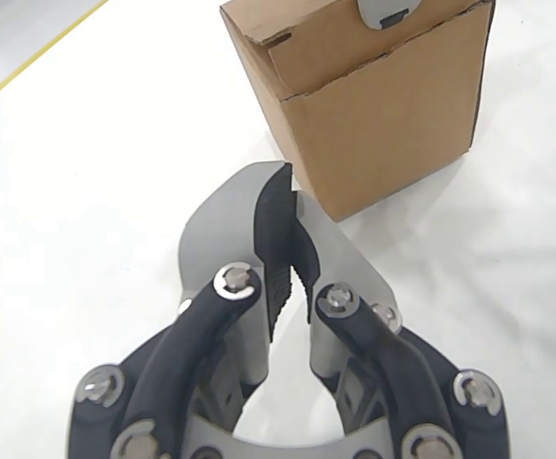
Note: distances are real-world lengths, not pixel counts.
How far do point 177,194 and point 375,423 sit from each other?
19.0cm

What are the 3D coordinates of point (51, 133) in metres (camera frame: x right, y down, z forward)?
(-0.177, -0.075, 0.294)

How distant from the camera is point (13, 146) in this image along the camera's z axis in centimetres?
29.9

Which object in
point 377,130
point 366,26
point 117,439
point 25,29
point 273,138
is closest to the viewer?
point 117,439

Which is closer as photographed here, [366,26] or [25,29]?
[366,26]

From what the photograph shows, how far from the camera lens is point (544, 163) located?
178mm

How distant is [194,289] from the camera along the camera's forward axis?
0.092 meters

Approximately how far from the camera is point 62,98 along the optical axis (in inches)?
12.30

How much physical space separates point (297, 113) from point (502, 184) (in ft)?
0.369

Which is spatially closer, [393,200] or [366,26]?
[366,26]

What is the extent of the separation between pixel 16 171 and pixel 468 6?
310 mm

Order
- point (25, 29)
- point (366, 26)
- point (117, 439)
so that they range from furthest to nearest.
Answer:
point (25, 29) > point (366, 26) > point (117, 439)

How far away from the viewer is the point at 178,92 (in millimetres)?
277

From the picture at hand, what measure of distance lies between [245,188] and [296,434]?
0.347ft

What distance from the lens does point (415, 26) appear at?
0.405 feet

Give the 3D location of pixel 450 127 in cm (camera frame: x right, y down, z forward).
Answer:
(7.7, -4.5, 16.6)

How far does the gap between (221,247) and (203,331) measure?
0.085 ft

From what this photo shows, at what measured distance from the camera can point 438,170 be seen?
0.188 meters

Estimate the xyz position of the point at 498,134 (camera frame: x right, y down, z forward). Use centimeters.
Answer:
(11.5, -4.9, 19.2)

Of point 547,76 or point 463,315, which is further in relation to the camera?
point 547,76

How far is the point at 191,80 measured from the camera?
0.279 m

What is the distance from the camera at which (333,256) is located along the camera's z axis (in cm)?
9.9

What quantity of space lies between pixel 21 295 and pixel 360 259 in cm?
21.8
